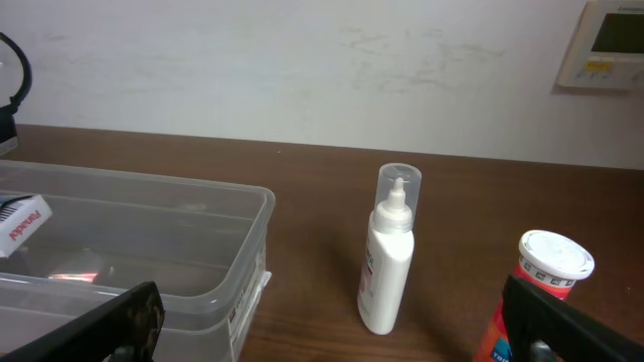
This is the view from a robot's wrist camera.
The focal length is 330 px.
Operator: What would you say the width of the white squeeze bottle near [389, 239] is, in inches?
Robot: Roughly 1.3 in.
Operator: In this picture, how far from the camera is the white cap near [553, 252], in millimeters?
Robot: I'd estimate 171 mm.
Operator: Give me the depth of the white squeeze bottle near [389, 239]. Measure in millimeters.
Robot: Estimated at 236 mm.
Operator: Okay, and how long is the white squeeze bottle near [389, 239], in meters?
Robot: I make the white squeeze bottle near [389, 239] about 0.144 m.
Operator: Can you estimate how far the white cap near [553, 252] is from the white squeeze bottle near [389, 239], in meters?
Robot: Best guess: 0.098 m.
